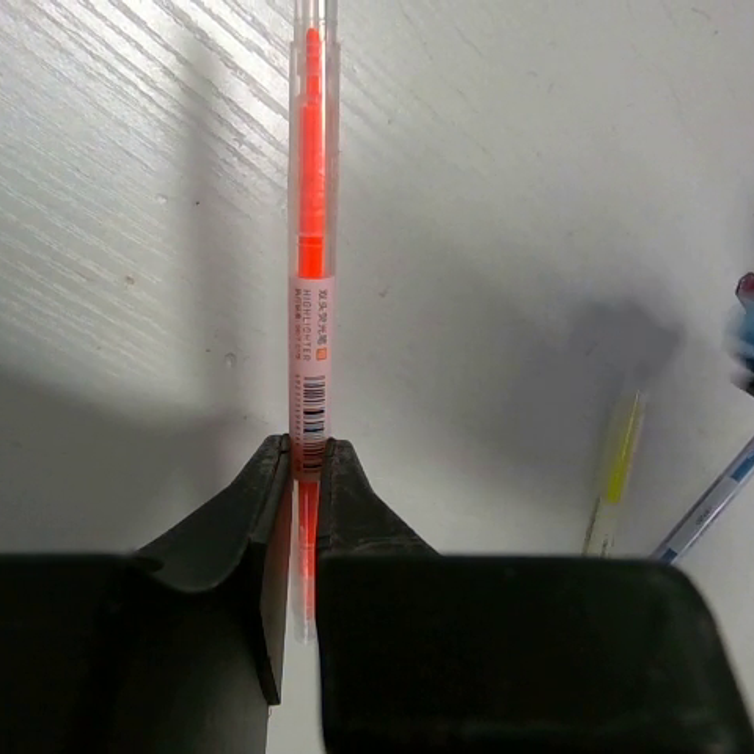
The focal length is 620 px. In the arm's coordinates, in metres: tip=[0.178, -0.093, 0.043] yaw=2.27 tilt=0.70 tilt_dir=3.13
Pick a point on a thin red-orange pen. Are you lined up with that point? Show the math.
Thin red-orange pen: at (311, 236)
Going straight down, the gripper lands at: (255, 401)
Error right in the picture ≈ 0.003 m
Error up in the picture ≈ 0.051 m
Picture right, in the arm's axes = (cos(yaw), sin(yaw)) = (cos(2.27), sin(2.27)) = (-0.644, 0.765)
Picture up, in the arm's axes = (-sin(yaw), cos(yaw)) = (-0.765, -0.644)
Move = error right × picture right + error up × picture up = 0.003 × (-0.644, 0.765) + 0.051 × (-0.765, -0.644) = (-0.041, -0.031) m
Target = tip + move = (0.178, -0.093) + (-0.041, -0.031) = (0.137, -0.124) m
Distance to move = √((-0.041)² + (-0.031)²) = 0.051 m
Lined up (within 0.02 m)? 0.051 ≥ 0.02, so no
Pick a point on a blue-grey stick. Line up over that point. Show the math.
Blue-grey stick: at (721, 487)
Going straight down, the gripper lands at: (255, 401)
Error right in the picture ≈ 0.247 m
Error up in the picture ≈ -0.094 m
Picture right, in the arm's axes = (cos(yaw), sin(yaw)) = (cos(2.27), sin(2.27)) = (-0.644, 0.765)
Picture up, in the arm's axes = (-sin(yaw), cos(yaw)) = (-0.765, -0.644)
Move = error right × picture right + error up × picture up = 0.247 × (-0.644, 0.765) + (-0.094) × (-0.765, -0.644) = (-0.087, 0.249) m
Target = tip + move = (0.178, -0.093) + (-0.087, 0.249) = (0.091, 0.156) m
Distance to move = √((-0.087)² + 0.249²) = 0.264 m
Already lined up (within 0.02 m)? 0.264 ≥ 0.02, so no
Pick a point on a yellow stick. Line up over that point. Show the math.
Yellow stick: at (618, 470)
Going straight down, the gripper lands at: (255, 401)
Error right in the picture ≈ 0.165 m
Error up in the picture ≈ -0.065 m
Picture right, in the arm's axes = (cos(yaw), sin(yaw)) = (cos(2.27), sin(2.27)) = (-0.644, 0.765)
Picture up, in the arm's axes = (-sin(yaw), cos(yaw)) = (-0.765, -0.644)
Move = error right × picture right + error up × picture up = 0.165 × (-0.644, 0.765) + (-0.065) × (-0.765, -0.644) = (-0.057, 0.168) m
Target = tip + move = (0.178, -0.093) + (-0.057, 0.168) = (0.121, 0.075) m
Distance to move = √((-0.057)² + 0.168²) = 0.177 m
Already lined up (within 0.02 m)? 0.177 ≥ 0.02, so no
